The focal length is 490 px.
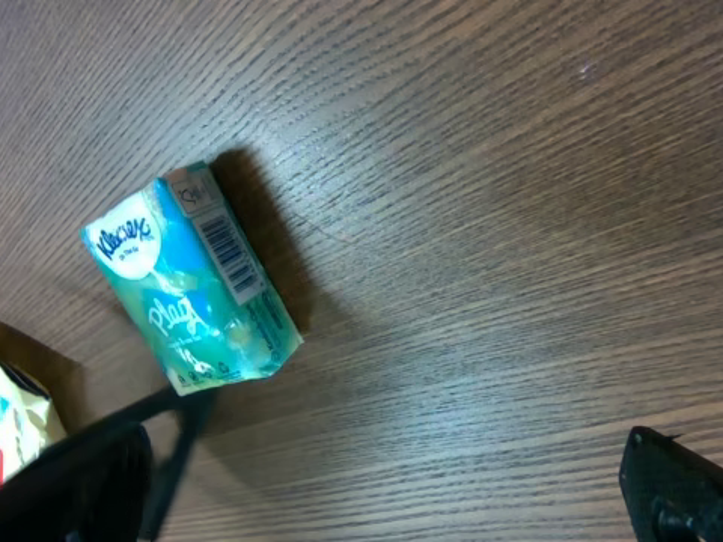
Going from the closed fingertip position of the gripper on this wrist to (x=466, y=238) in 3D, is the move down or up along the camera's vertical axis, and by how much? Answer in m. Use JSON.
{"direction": "up", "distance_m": 0.044}

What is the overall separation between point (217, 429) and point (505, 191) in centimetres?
18.6

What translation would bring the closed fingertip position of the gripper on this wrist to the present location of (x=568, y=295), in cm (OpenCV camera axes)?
(5.3, -2.8, 3.8)

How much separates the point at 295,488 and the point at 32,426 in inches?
6.47

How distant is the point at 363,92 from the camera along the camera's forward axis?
134 mm

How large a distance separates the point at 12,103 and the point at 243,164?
4.60 inches

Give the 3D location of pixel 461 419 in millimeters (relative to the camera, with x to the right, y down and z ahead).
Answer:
(35, 52, 169)

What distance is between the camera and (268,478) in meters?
0.24

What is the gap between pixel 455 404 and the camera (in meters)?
0.17

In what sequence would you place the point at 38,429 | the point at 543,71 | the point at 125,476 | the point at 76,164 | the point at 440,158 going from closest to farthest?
the point at 125,476, the point at 543,71, the point at 440,158, the point at 76,164, the point at 38,429

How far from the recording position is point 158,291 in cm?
16.6

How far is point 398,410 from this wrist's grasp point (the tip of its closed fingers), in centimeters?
8.9

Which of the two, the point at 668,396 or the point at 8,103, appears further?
the point at 8,103

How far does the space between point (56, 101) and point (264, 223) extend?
9.9cm

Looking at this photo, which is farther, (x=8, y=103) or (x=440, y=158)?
(x=8, y=103)

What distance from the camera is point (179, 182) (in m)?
0.15

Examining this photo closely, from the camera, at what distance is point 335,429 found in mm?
202

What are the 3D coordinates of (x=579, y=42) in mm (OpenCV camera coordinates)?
(49, -51, 106)

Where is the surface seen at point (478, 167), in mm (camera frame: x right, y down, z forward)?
(31, -27, 129)

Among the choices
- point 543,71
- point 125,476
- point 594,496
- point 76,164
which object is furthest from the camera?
point 76,164

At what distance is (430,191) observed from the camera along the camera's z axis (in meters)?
0.14

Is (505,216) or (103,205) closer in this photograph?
(505,216)

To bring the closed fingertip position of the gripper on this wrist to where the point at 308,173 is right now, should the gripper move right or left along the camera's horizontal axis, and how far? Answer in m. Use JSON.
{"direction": "left", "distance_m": 0.021}

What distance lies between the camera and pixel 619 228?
119 millimetres

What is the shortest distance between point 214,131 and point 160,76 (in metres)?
0.03

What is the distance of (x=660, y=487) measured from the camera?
80mm

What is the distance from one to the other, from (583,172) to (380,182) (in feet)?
0.18
